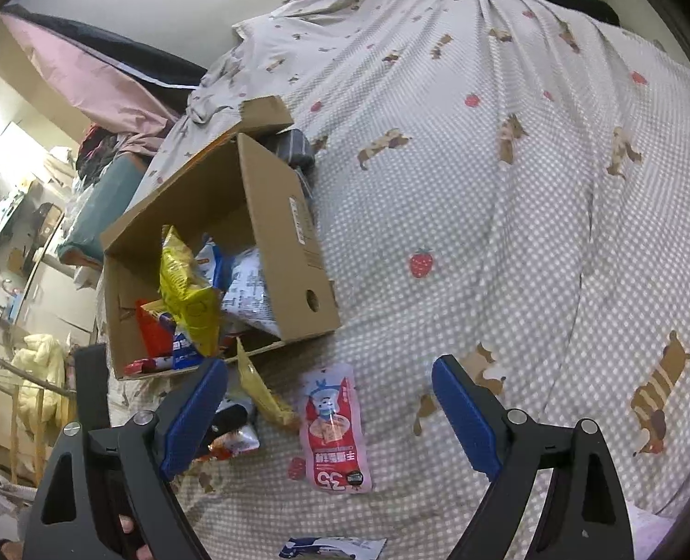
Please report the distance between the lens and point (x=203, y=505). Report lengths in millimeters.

About 220mm.

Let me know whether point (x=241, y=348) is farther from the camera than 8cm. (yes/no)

yes

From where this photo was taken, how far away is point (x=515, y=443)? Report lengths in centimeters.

It's 5.7cm away.

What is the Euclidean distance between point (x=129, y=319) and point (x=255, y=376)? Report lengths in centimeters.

Around 28.1cm.

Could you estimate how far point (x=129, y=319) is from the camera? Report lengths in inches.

12.4in from the camera.

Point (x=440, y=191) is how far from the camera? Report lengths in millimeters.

258mm, roughly.

